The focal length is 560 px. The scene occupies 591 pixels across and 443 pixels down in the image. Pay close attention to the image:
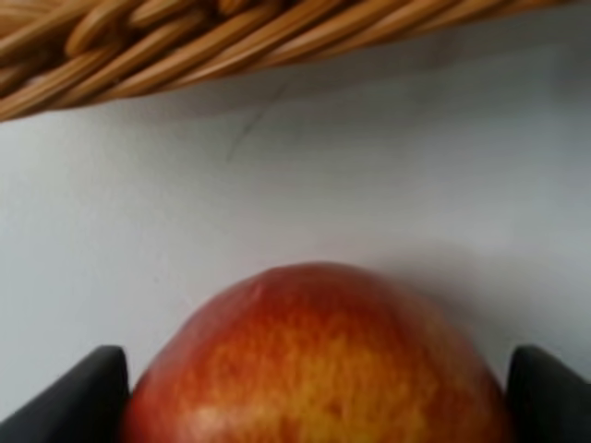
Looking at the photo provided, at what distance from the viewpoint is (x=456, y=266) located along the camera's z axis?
161 millimetres

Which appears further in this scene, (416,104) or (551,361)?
(416,104)

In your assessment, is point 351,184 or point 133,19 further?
point 351,184

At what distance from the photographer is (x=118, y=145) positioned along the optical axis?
162 millimetres

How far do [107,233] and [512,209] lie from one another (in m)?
0.117

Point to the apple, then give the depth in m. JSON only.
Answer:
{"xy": [314, 360], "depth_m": 0.086}

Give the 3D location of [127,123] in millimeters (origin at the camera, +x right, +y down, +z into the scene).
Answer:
(-48, -28, 160)

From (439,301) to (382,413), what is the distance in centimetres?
8.6

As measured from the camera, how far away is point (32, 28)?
0.269 feet

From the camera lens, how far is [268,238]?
164mm

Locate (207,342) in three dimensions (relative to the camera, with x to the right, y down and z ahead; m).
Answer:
(-0.015, 0.020, 0.093)

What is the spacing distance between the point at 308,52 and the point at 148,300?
112 mm

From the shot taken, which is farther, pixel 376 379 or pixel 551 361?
pixel 551 361

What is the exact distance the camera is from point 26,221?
0.559 ft

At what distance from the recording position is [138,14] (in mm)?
80

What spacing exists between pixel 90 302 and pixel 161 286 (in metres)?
0.023

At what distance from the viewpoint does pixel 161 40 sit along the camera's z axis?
8.2 cm

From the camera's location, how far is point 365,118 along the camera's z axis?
155mm
